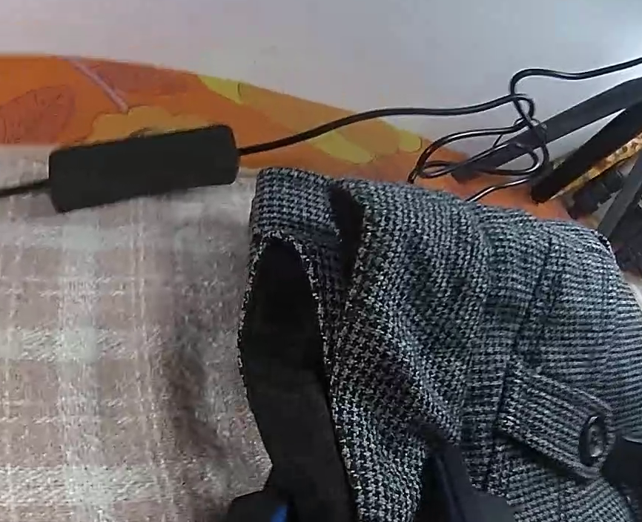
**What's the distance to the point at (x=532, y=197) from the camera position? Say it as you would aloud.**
fourteen inches

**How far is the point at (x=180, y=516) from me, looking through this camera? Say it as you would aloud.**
four inches

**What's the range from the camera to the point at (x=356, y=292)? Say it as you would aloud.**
four inches

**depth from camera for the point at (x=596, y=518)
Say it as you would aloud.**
five inches

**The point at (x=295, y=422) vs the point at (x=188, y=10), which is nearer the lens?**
the point at (x=295, y=422)

